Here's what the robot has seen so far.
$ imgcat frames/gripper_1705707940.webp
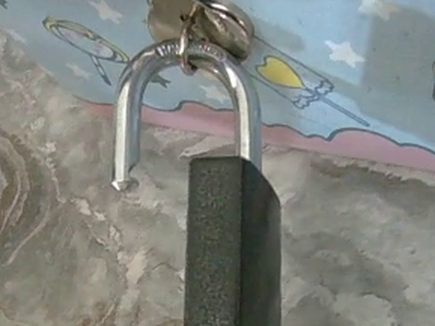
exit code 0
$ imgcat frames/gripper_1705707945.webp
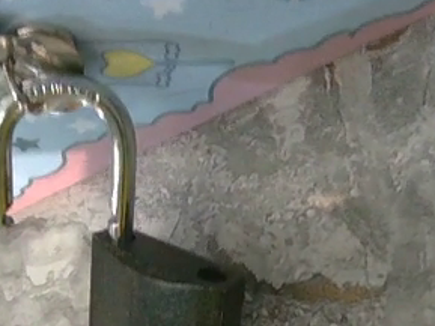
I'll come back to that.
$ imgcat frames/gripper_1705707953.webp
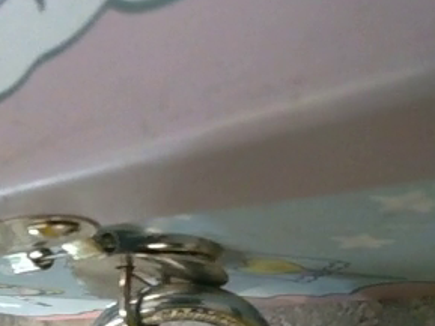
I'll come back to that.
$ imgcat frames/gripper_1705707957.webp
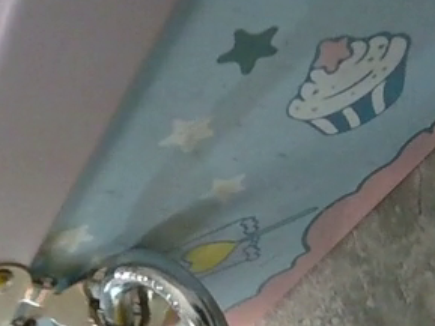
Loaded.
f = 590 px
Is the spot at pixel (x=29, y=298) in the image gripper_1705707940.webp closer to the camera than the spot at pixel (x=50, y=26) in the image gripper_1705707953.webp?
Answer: No.
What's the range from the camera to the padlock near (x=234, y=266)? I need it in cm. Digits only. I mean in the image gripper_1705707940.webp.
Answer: 7.7
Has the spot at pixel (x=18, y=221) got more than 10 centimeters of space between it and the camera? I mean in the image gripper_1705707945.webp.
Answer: Yes.
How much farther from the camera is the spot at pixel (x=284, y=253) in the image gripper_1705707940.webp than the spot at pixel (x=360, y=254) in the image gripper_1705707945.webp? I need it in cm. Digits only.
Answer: 2.6
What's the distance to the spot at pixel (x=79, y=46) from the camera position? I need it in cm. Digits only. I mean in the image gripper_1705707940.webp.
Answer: 14.2
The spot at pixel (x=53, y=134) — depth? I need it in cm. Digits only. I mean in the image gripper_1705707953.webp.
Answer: 4.6
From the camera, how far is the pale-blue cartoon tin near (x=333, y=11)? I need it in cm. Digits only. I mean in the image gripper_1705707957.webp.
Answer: 6.5
